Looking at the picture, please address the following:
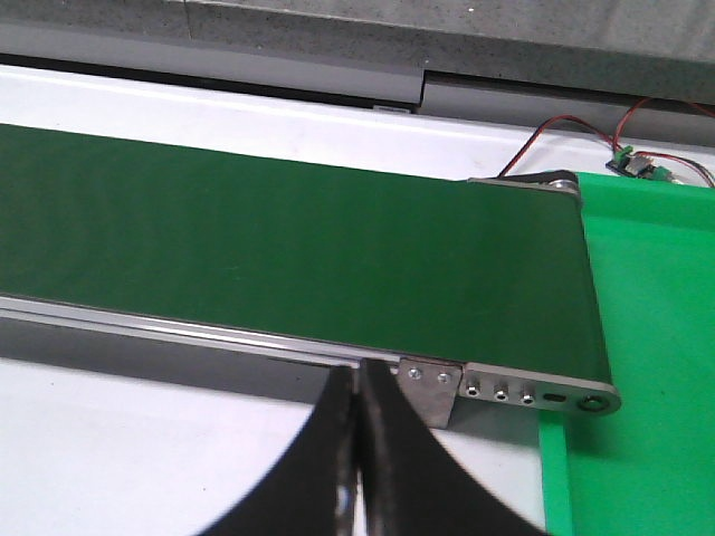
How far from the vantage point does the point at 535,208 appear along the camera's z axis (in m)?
0.370

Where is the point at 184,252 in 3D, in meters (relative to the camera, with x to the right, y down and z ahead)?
(-0.102, -0.001, 0.332)

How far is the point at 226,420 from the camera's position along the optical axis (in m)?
0.335

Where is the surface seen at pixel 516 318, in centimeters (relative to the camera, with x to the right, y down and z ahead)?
(9.1, 3.6, 30.8)

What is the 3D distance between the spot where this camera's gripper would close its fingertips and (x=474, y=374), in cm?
18.3

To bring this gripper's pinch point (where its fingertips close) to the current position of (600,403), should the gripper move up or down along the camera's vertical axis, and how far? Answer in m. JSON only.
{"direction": "down", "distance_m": 0.044}

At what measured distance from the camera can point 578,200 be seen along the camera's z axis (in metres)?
0.377

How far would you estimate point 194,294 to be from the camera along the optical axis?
31.2 cm

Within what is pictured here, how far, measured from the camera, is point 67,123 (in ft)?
1.730

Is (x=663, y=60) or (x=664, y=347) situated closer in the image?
(x=664, y=347)

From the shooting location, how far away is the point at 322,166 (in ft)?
1.281

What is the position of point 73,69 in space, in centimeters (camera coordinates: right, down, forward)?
(-29.8, -19.7, 58.9)

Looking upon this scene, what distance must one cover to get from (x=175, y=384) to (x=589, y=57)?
423 mm

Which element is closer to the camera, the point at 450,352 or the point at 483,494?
the point at 483,494

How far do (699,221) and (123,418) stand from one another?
45.3 cm

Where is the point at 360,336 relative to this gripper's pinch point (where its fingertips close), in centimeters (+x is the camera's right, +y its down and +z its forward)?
(0.0, 1.2, 18.1)

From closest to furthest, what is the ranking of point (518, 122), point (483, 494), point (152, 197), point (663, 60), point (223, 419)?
point (483, 494) → point (223, 419) → point (152, 197) → point (663, 60) → point (518, 122)

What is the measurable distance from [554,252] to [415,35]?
252 mm

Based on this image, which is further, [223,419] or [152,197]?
[152,197]

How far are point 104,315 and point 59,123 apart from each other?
1.016ft

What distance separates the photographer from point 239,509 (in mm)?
66

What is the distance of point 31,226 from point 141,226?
6.5 centimetres

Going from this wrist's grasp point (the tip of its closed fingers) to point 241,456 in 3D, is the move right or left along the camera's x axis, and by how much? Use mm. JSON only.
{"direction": "left", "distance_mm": 68}

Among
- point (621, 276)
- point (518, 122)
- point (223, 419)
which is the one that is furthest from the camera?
point (518, 122)

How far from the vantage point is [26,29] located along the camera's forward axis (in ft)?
1.818

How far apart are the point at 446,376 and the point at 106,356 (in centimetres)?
21.9

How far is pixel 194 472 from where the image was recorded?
31.3 cm
